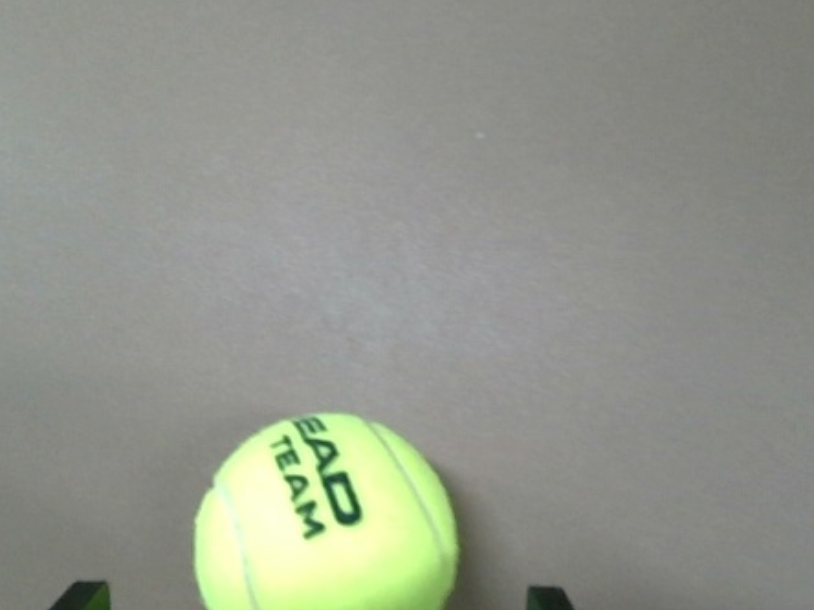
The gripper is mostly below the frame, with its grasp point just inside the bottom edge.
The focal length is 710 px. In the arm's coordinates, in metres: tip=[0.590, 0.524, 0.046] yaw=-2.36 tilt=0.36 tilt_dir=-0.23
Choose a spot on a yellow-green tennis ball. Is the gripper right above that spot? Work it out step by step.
Yellow-green tennis ball: at (323, 522)
Spot straight below the gripper: (324, 601)
Error right in the image ~ 0.000 m
Error up in the image ~ 0.018 m
Image right, in the arm's axes = (cos(yaw), sin(yaw)) = (cos(-2.36), sin(-2.36)) = (-0.710, -0.704)
Image up, in the arm's axes = (-sin(yaw), cos(yaw)) = (0.704, -0.710)
Move = error right * image right + error up * image up = 0.000 * (-0.710, -0.704) + 0.018 * (0.704, -0.710) = (0.013, -0.013) m
New position = tip + move = (0.590, 0.524) + (0.013, -0.013) = (0.603, 0.511) m
Length of the move = sqrt(0.013**2 + (-0.013)**2) = 0.018 m
Lined up (within 0.02 m)? 0.018 < 0.02, so yes
